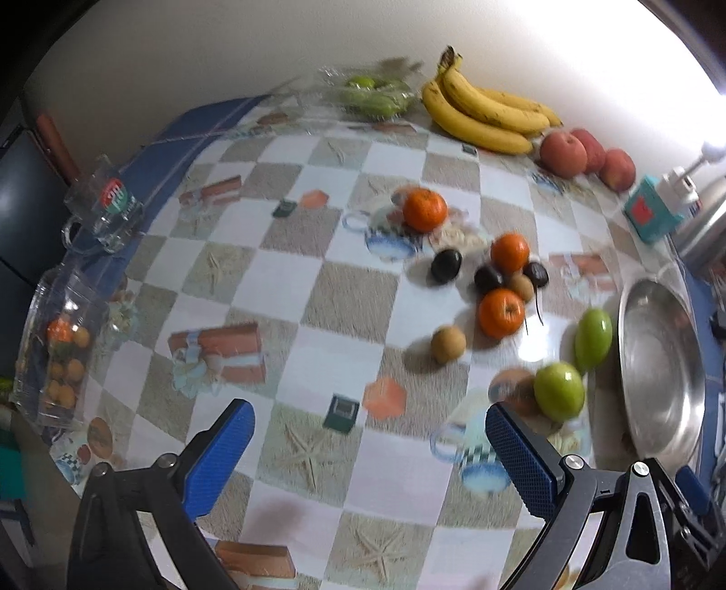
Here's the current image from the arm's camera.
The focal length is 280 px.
- Give the depth of the spot at pixel (174,179) relative to the camera. Round it. Tell me briefly.
- The spot at pixel (174,179) sits about 29 cm away.
- How far does the camera sit from the spot at pixel (377,169)? Round it. Tell me briefly.
- Estimated at 28 cm.
- distance from camera to the spot at pixel (326,260)? Round it. Tell me briefly.
- About 23 cm from the camera.
- Could you estimate how far the spot at pixel (232,168) is from the camera? Round it. Tell me briefly.
- It's 28 cm away.
- What's the z-distance of the spot at pixel (208,476) from the camera? Round it. Tell me briefly.
- Approximately 7 cm.
- Let me check the distance from the spot at pixel (351,255) to the spot at pixel (232,168). Round it. Tell me briefly.
- About 21 cm apart.
- Give the depth of the spot at pixel (351,255) relative to the camera. Round it. Tell me briefly.
- 23 cm or so.
- What's the distance to the spot at pixel (370,289) from the camera position? Round it. Tell me briefly.
- Its depth is about 22 cm.
